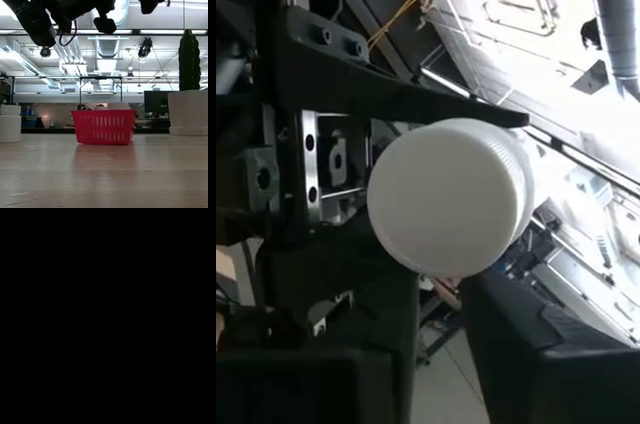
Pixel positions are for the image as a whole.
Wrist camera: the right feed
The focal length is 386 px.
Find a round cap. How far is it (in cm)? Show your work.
Location: (449, 194)
Opposite edges: (387, 149), (513, 240)
Apparent size = √((513 - 387)² + (240 - 149)²) = 155 px
Physical size ≈ 3.3 cm
Distance from the camera = focal length · physical size / apparent size = 386 · 3.3 / 155 = 8.2 cm
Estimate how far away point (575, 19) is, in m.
2.958
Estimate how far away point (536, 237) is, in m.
4.645
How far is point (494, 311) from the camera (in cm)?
8.0
